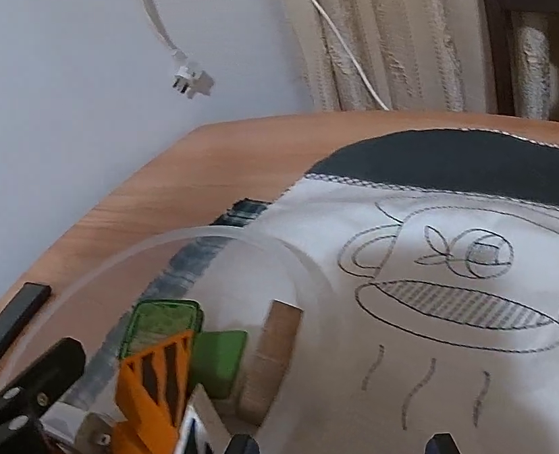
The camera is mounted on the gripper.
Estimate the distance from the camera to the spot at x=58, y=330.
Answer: 27.0 cm
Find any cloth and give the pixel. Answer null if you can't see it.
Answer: x=478, y=401
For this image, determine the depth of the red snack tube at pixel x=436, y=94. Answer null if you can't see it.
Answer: null
